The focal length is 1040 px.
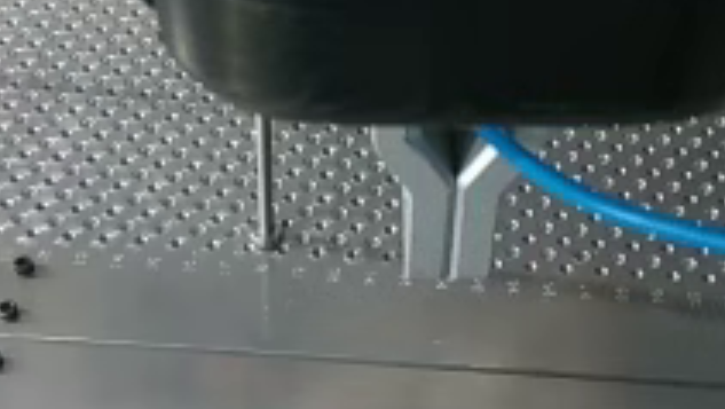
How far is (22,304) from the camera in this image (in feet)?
1.82

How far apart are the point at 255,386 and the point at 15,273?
0.15m

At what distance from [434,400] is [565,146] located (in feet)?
0.68

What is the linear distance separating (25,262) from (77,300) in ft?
0.13

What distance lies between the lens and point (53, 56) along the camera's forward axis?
68.1cm

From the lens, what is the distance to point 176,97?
0.66 meters

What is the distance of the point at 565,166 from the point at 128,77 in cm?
28.4

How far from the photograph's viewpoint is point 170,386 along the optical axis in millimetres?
528

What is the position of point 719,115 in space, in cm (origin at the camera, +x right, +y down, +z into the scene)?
(23.3, -5.8, 68.1)

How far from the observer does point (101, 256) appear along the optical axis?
0.58 metres

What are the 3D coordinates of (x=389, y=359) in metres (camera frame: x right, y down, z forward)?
(0.014, 0.081, 0.546)

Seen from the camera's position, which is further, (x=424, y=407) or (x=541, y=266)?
(x=541, y=266)

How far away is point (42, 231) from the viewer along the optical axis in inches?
23.16

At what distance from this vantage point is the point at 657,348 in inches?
21.98

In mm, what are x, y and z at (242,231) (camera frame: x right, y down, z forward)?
(-69, 16, 596)

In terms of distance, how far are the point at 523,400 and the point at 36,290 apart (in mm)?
264

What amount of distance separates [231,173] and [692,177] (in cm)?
28.2

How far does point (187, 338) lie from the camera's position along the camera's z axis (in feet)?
1.80

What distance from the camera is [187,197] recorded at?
2.005 feet
